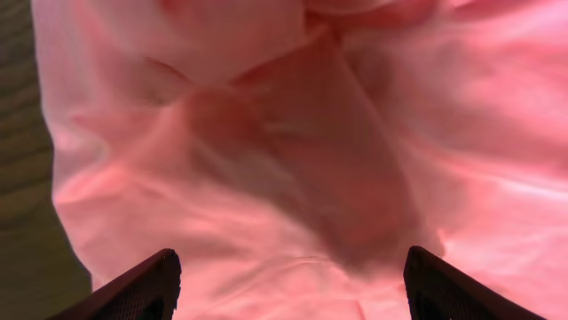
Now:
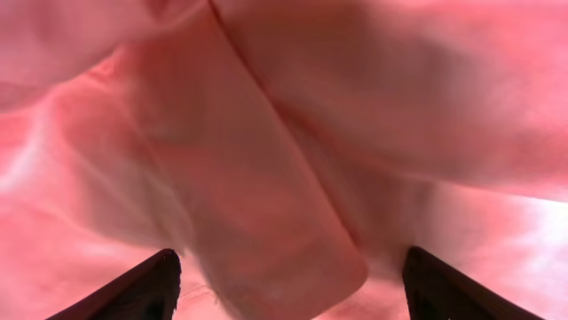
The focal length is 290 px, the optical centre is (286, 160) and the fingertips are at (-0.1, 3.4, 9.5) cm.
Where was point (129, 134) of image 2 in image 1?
[254, 128]
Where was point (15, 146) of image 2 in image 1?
[138, 134]
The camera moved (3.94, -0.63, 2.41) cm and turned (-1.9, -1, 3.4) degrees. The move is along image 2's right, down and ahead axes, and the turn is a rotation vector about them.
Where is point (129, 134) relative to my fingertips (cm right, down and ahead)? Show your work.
Same point in image 1: (254, 128)
Lens distortion: small
Corrected for the turn = (254, 128) rotated by (1.9, 1, -3.4) degrees = (257, 120)
Disparity in x = 257 - 129 = 128 px
Pixels from centre = 257 - 286 = -29 px
Depth = (focal length · move right - pixels from centre · move ahead) / disparity = (290 · 3.94 - (-29) · 2.41) / 128 = (1142.6 - (-69.89)) / 128 = 1212.49 / 128 = 9.5 cm
Right of the camera = (x - centre x) · depth / focal length = (129 - 286) · 9.5 / 290 = -5.1 cm
Down from the camera = (y - centre y) · depth / focal length = (134 - 160) · 9.5 / 290 = -0.9 cm
From the fingertips = (right, down, depth) - fingertips = (-5.1, -0.9, 9.5) - (-0.1, 3.4, 9.5) = (-5.0, -4.3, 0.0) cm
Between the fingers? no
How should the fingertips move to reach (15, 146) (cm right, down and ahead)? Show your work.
Same point in image 1: (138, 134)
Lens distortion: small
Corrected for the turn = (138, 134) rotated by (1.9, 1, -3.4) degrees = (142, 133)
Disparity in x = 142 - 15 = 127 px
Pixels from centre = 142 - 286 = -144 px
Depth = (focal length · move right - pixels from centre · move ahead) / disparity = (290 · 3.94 - (-144) · 2.41) / 127 = (1142.6 - (-347.04)) / 127 = 1489.64 / 127 = 11.7 cm
Right of the camera ≈ -11.1 cm
Down from the camera ≈ -0.6 cm
From the fingertips = (right, down, depth) - fingertips = (-11.1, -0.6, 11.7) - (-0.1, 3.4, 9.5) = (-11.0, -4.0, 2.2) cm
Between the fingers? no
